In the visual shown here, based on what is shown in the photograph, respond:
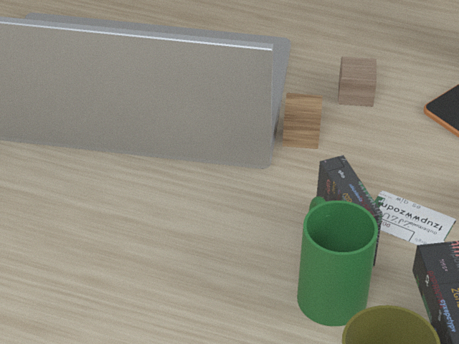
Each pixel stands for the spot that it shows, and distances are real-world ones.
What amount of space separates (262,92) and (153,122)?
5.33 inches

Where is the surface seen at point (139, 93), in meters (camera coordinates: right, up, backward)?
(-0.091, 0.079, -1.189)

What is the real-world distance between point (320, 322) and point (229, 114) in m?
0.23

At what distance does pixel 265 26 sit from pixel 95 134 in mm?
308

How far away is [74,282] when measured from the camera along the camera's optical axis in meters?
1.16

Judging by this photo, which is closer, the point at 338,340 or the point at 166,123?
the point at 338,340

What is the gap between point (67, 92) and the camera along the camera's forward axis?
1.21m

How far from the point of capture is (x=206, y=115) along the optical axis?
1.21 m

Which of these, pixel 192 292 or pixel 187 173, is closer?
pixel 192 292

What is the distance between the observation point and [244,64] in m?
1.12

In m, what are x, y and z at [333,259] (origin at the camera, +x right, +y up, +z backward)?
(0.093, -0.079, -1.059)

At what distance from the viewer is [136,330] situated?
43.98 inches

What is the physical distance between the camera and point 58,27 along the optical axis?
111.7 centimetres

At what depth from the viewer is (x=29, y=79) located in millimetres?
1196

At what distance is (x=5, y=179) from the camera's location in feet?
4.14

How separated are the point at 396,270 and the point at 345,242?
0.247 feet

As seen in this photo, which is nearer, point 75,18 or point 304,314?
point 304,314
